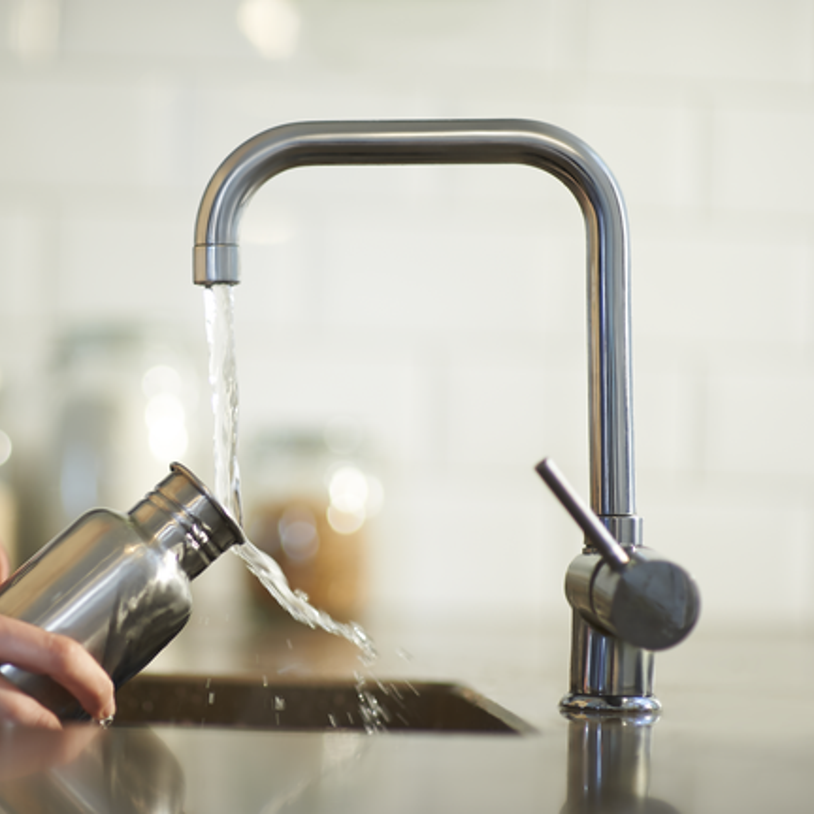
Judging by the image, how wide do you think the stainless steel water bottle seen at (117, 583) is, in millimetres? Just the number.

73

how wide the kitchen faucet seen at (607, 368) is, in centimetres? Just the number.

28.9

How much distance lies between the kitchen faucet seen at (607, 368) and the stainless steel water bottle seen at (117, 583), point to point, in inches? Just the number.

10.2

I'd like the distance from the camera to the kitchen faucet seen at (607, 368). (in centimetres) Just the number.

79.4

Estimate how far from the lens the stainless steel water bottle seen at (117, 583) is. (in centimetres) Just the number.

77.4

